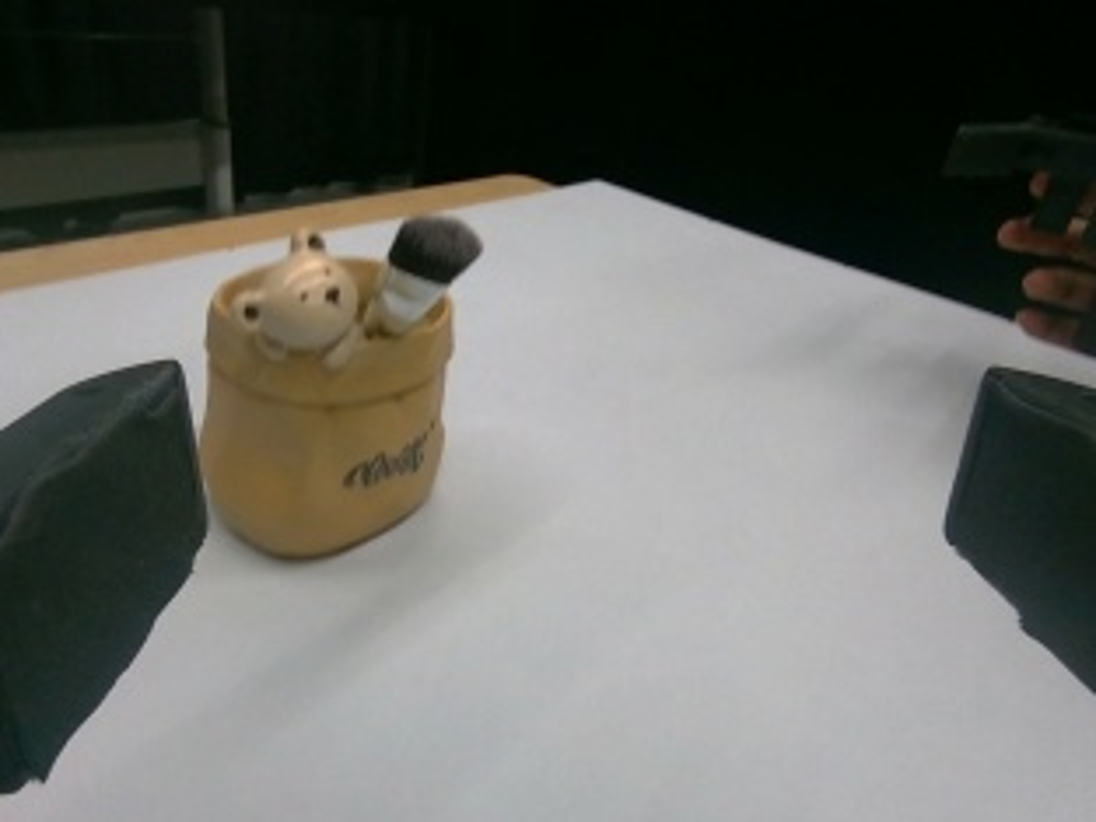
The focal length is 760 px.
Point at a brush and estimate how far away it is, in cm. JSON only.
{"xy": [435, 243], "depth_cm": 18.9}
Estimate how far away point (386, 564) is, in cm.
25.8
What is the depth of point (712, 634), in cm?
25.2
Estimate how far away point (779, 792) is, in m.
0.205
